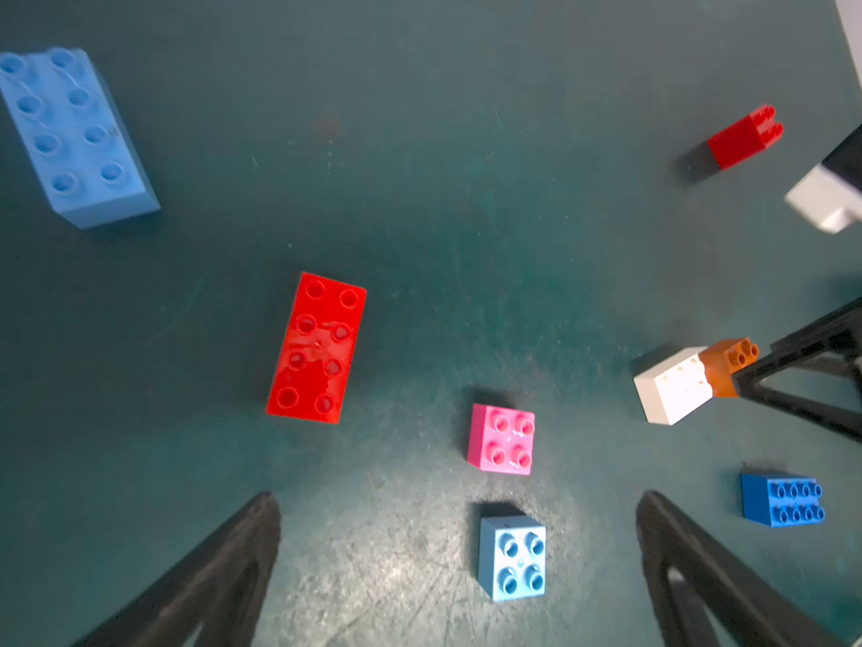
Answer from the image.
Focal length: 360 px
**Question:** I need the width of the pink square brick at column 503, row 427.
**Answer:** 34 millimetres

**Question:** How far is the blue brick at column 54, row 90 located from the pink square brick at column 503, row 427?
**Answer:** 243 millimetres

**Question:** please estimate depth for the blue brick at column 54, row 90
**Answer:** 149 millimetres

